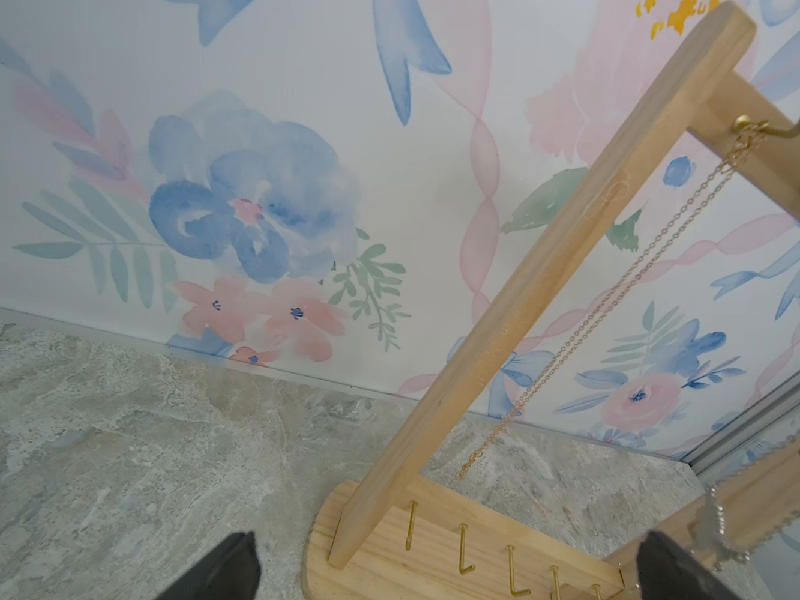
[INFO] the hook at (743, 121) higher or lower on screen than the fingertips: higher
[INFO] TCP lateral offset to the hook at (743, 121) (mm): right: 111
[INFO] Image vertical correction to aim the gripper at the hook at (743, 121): up
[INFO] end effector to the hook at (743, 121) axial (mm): 104
